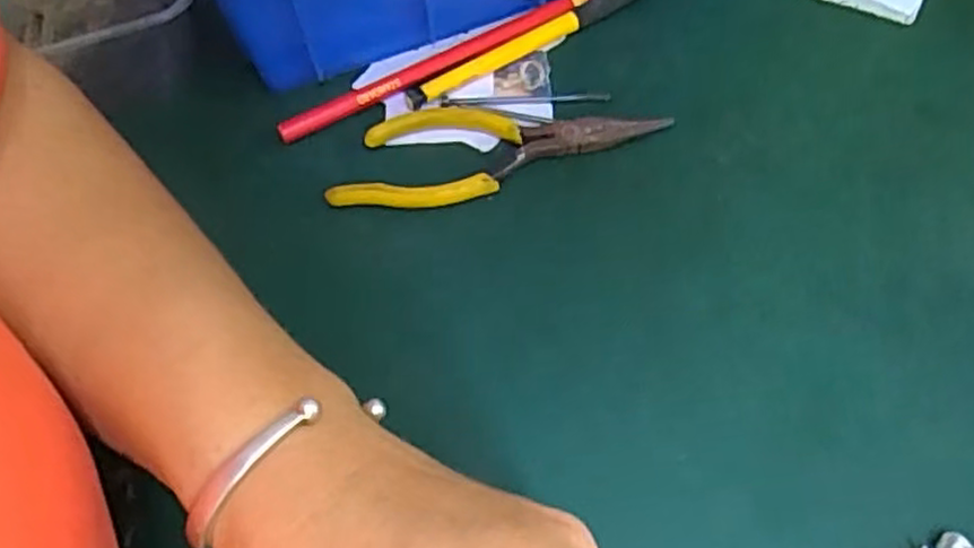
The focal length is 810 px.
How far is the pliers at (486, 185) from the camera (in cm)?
34.3
